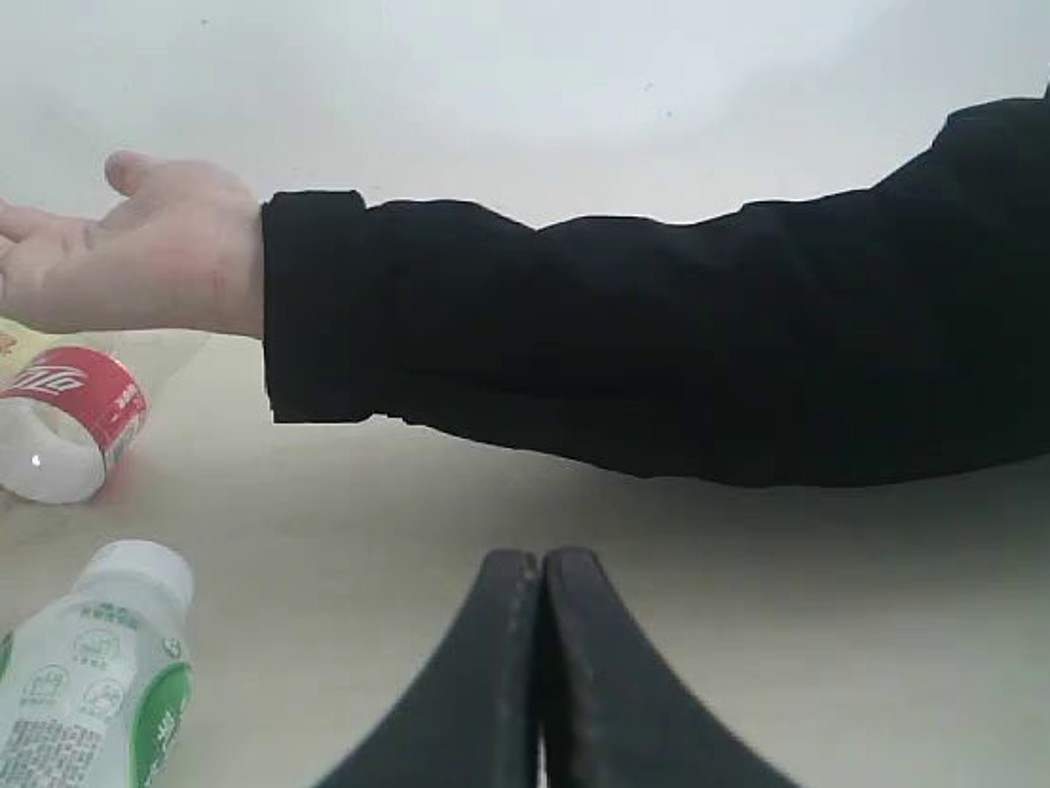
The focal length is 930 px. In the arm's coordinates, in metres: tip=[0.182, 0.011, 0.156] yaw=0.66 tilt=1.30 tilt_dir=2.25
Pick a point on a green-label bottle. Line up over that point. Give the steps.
Green-label bottle: at (65, 716)
Where the gripper would land: below the image
Gap right in the image ≈ -0.140 m
Gap up in the image ≈ 0.079 m
Image right, in the arm's axes = (cos(yaw), sin(yaw)) = (cos(0.66), sin(0.66)) = (0.790, 0.613)
Image up, in the arm's axes = (-sin(yaw), cos(yaw)) = (-0.613, 0.790)
Move = gap right × image right + gap up × image up = -0.140 × (0.790, 0.613) + 0.079 × (-0.613, 0.790) = (-0.159, -0.023) m
Goal = tip + move = (0.182, 0.011) + (-0.159, -0.023) = (0.023, -0.012) m
Length of the move = √((-0.159)² + (-0.023)²) = 0.161 m
Lined up to begin with (within 0.02 m)? 0.161 ≥ 0.02, so no
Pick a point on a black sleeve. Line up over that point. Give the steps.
Black sleeve: at (682, 338)
Where the gripper would land: below the image
Gap right in the image ≈ 0.045 m
Gap up in the image ≈ 0.175 m
Image right, in the arm's axes = (cos(yaw), sin(yaw)) = (cos(0.66), sin(0.66)) = (0.790, 0.613)
Image up, in the arm's axes = (-sin(yaw), cos(yaw)) = (-0.613, 0.790)
Move = gap right × image right + gap up × image up = 0.045 × (0.790, 0.613) + 0.175 × (-0.613, 0.790) = (-0.072, 0.166) m
Goal = tip + move = (0.182, 0.011) + (-0.072, 0.166) = (0.110, 0.177) m
Length of the move = √((-0.072)² + 0.166²) = 0.181 m
Lined up to begin with (within 0.02 m)? 0.181 ≥ 0.02, so no
